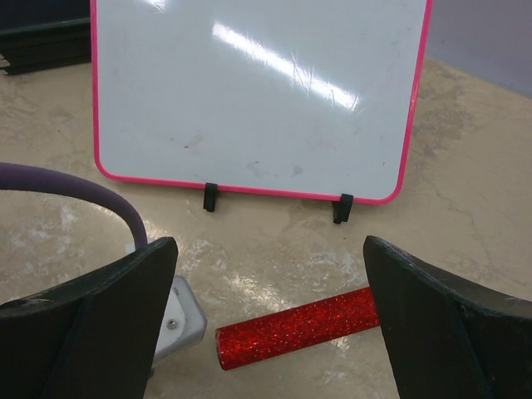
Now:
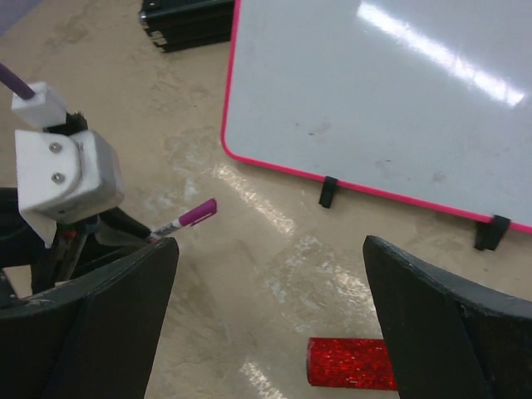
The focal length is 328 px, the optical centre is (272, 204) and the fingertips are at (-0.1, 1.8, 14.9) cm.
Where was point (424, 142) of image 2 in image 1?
[282, 142]
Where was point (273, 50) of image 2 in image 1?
[137, 72]
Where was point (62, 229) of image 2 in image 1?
out of view
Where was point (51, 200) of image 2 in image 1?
out of view
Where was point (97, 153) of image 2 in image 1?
out of view
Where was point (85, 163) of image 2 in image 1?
out of view
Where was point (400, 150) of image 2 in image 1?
[265, 151]
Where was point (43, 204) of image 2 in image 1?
out of view
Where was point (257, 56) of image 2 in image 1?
[121, 79]
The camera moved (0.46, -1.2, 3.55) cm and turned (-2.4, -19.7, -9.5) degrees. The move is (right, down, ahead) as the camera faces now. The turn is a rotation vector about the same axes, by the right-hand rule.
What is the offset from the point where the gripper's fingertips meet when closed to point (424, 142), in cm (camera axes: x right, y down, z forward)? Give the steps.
Match in image 1: (282, 142)
Lens distortion: small, but the shift is too small to rely on once the turn is undone
Estimated depth ≈ 29.3 cm
Right of the camera = (x - centre x) · depth / focal length = (424 - 272) · 29.3 / 328 = 13.6 cm
Down from the camera = (y - centre y) · depth / focal length = (142 - 204) · 29.3 / 328 = -5.5 cm
From the fingertips = (right, down, depth) - fingertips = (13.6, -5.5, 29.3) - (-0.1, 1.8, 14.9) = (13.7, -7.3, 14.4) cm
If I closed now, would that point be between the fingertips? no
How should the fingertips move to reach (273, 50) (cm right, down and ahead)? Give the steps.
Match in image 1: (137, 72)
Lens distortion: small
Without the rotation = (137, 72) rotated by (2.4, 19.7, 9.5) degrees = (278, 54)
Disparity in x = 278 - 273 = 5 px, too small to triangulate
Estimated depth ≈ 33.2 cm
Right of the camera ≈ 0.0 cm
Down from the camera ≈ -15.7 cm
From the fingertips = (right, down, depth) - fingertips = (0.0, -15.7, 33.2) - (-0.1, 1.8, 14.9) = (0.1, -17.5, 18.3) cm
If I closed now, would that point be between the fingertips? no
